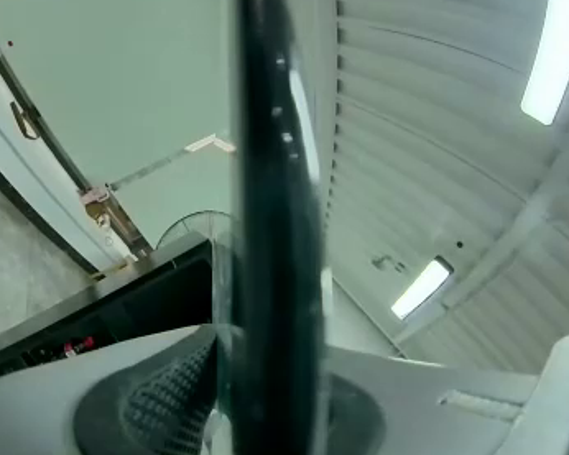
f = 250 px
Which one's further back, the point at [301, 18] or the point at [349, 289]?
The point at [349, 289].
Which one is more in the foreground, the point at [122, 196] or the point at [333, 73]?
The point at [122, 196].
Camera distance of the point at [30, 122]?
0.98 m.
